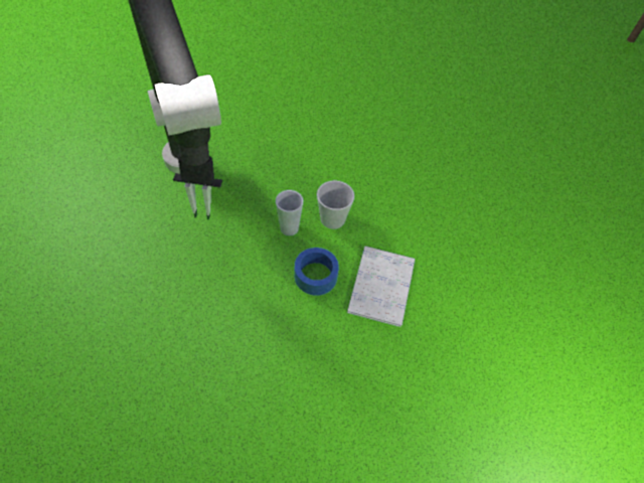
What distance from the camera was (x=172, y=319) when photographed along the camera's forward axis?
45.52 inches

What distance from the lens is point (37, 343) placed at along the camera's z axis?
1.109 metres

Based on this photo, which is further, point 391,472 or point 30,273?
point 30,273

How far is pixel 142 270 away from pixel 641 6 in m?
2.052

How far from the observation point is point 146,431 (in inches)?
40.24

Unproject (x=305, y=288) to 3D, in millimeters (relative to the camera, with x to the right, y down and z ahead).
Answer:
(-39, 109, 1193)

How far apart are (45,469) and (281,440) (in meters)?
0.447

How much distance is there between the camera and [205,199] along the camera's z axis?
1.068m

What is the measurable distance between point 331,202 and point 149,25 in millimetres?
623

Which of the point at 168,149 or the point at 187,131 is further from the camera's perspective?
the point at 168,149

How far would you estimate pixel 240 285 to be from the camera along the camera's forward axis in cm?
121.3

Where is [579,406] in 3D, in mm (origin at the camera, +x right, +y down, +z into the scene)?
(549, 351, 1096)

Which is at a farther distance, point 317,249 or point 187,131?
point 317,249

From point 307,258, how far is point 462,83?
85.6 centimetres

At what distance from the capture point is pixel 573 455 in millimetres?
1040

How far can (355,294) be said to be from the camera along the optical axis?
1.204 metres

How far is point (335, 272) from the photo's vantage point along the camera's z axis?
1.191 meters

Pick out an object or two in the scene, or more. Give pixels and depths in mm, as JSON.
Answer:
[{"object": "book", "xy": [381, 286], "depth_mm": 1220}, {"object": "cup", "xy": [336, 200], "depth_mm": 1323}]
